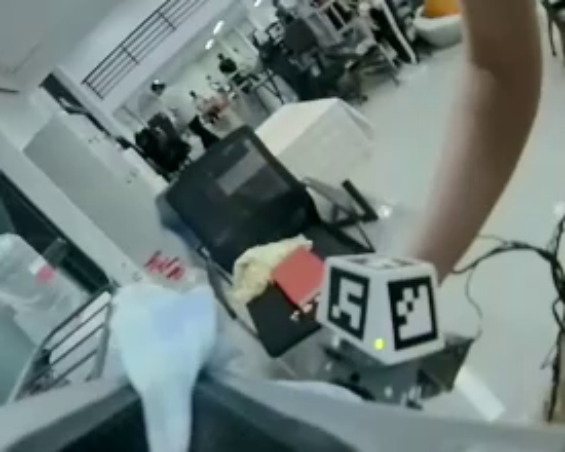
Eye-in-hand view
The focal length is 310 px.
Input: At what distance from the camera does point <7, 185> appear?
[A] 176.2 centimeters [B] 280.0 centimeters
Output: A
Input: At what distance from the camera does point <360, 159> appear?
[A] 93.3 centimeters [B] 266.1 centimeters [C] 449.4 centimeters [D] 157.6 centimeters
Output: D
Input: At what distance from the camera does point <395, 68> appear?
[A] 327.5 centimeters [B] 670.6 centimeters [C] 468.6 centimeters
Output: A
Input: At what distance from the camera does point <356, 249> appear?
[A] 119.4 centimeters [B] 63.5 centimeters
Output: A
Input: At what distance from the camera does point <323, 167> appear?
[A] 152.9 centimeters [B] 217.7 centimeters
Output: A
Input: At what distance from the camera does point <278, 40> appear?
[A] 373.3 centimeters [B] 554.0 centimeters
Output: A
